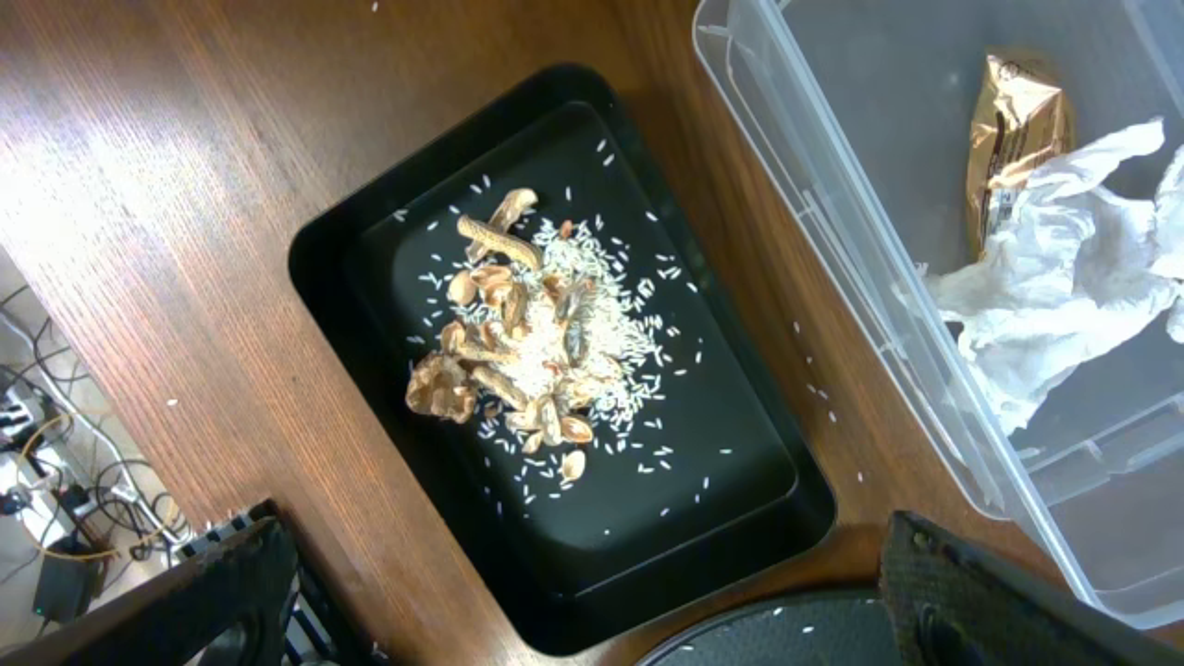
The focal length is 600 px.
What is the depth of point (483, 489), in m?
0.360
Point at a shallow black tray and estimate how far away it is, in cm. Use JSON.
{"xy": [594, 561], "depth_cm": 36.4}
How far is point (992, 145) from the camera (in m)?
0.281
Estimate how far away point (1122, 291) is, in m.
0.269
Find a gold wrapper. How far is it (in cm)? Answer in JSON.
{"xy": [1022, 123], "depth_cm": 26.9}
